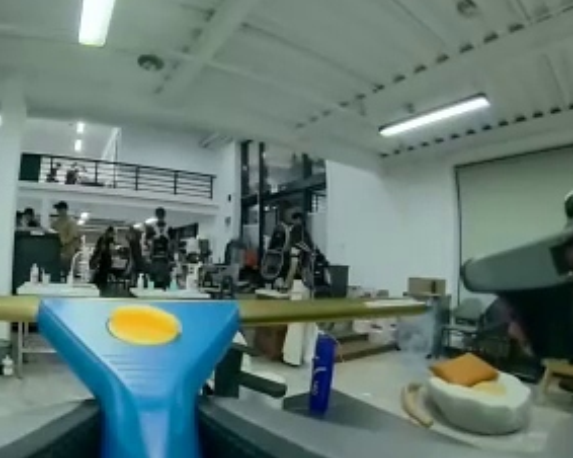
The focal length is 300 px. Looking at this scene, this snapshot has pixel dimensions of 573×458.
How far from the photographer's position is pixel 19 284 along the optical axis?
81.07 inches

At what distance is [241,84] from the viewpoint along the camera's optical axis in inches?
121.56

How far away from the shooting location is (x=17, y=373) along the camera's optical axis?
1.618 metres

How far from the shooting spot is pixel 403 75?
3.061 m

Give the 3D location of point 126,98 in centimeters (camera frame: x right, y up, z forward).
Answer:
(-152.5, 141.2, 274.8)

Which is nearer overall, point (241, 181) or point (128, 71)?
point (128, 71)

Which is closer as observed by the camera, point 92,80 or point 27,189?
point 92,80

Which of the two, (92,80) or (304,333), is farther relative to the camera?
(304,333)

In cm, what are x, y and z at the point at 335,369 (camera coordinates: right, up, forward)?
(60.9, -151.0, 337.0)

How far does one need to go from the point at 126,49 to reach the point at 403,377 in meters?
4.243

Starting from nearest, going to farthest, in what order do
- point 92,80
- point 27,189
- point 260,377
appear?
1. point 260,377
2. point 92,80
3. point 27,189

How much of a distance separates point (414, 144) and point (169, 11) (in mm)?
4204

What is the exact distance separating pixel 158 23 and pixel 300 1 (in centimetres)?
103.9

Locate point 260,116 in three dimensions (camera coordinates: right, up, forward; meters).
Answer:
(-0.269, 1.411, 3.877)

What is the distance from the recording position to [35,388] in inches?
61.88

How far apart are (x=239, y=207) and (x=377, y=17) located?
16.266 ft

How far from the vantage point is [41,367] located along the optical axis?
1.910 m

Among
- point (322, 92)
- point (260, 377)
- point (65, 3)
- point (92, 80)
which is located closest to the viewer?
point (260, 377)

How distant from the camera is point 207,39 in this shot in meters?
2.131

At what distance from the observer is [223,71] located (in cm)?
283.0

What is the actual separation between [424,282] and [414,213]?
1116 millimetres

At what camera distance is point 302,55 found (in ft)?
8.795

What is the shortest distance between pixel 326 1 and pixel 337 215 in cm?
464.7
